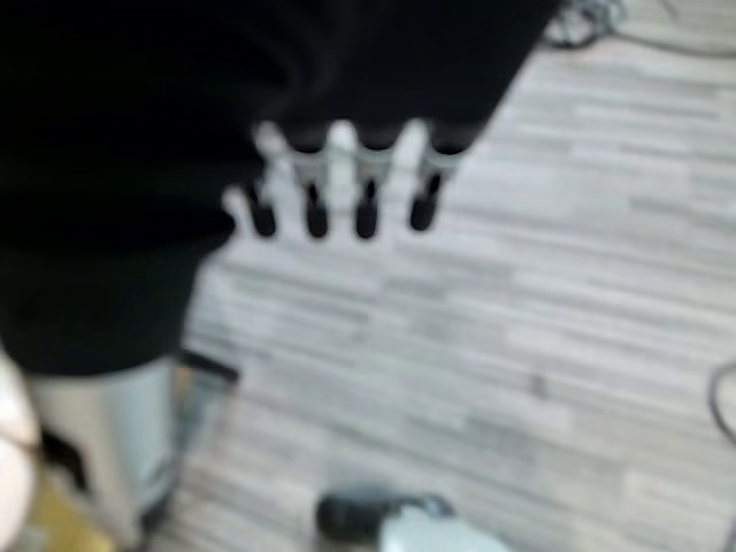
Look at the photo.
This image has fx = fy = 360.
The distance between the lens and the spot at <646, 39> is 33 inches.
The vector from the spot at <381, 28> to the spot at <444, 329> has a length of 24 inches.
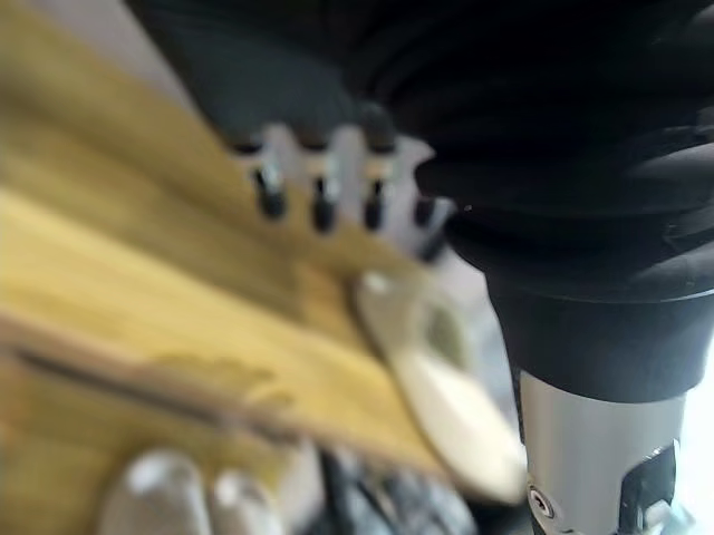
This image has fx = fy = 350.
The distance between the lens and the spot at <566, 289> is 3 inches.
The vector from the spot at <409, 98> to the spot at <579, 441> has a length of 4 inches.
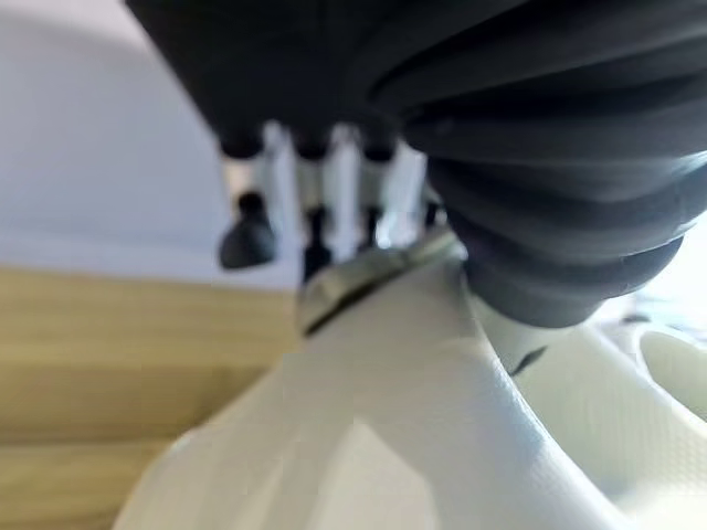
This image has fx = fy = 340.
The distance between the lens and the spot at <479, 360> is 3 inches.
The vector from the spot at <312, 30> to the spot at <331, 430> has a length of 3 inches.
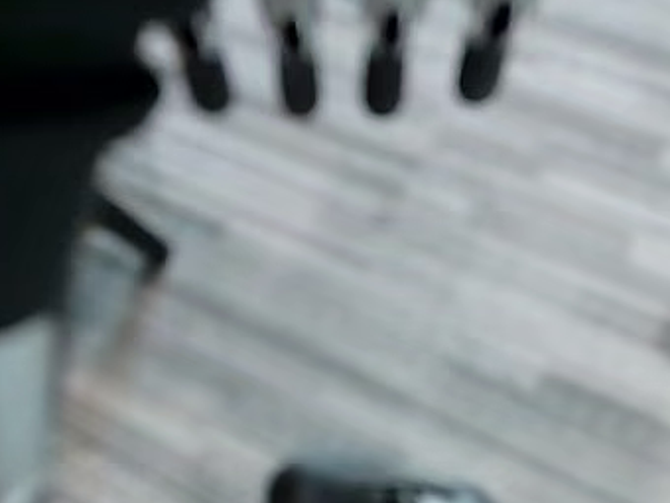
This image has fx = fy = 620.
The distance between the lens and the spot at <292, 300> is 25 inches.
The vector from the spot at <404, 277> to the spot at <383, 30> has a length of 19 inches.
